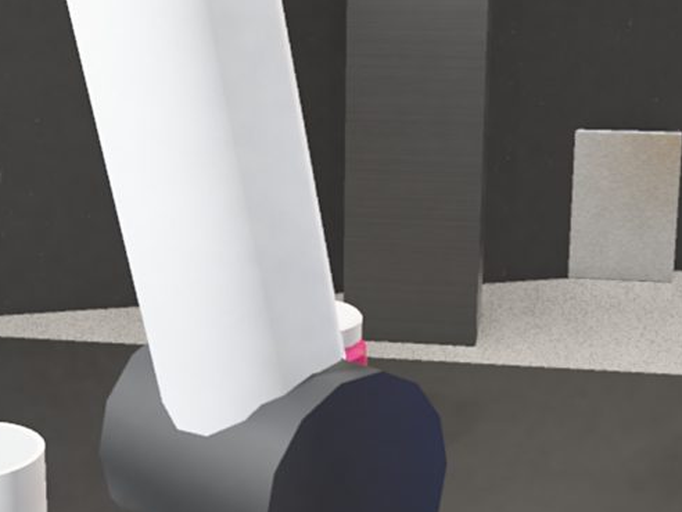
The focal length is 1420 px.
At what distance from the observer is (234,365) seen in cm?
50.2

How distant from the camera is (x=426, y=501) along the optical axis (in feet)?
1.801

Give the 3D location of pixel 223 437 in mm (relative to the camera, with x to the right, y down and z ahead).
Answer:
(-42, 66, 512)

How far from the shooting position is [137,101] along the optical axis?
468mm

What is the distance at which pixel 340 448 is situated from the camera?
1.675 feet

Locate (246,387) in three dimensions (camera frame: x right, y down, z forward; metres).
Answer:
(-0.034, 0.047, 0.506)

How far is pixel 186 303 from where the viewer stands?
49.6 cm

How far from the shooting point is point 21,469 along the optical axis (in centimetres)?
64.6

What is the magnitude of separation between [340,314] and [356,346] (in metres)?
0.022

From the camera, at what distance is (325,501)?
51.0 cm

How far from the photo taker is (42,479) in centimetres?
66.6

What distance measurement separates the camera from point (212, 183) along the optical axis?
1.565 ft

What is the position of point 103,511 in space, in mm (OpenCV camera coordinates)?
(-133, 143, 793)
